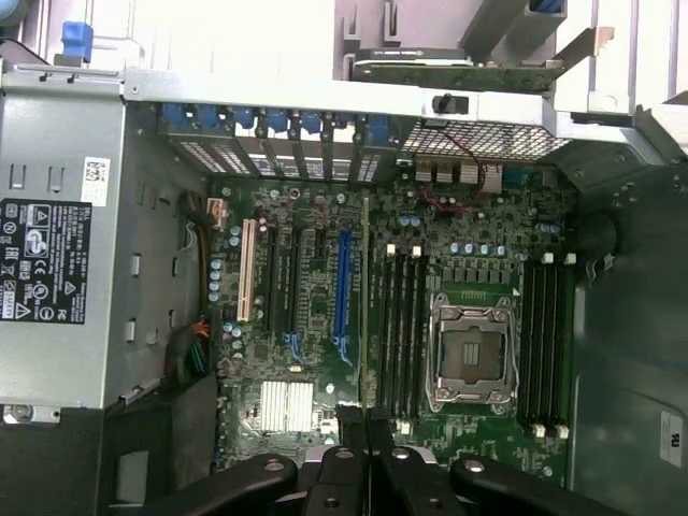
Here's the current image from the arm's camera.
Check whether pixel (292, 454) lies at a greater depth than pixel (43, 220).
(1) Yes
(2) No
1
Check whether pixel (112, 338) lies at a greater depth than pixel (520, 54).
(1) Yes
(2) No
2
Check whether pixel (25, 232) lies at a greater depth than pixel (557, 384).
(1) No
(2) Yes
1
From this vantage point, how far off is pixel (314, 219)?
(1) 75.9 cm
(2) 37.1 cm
2
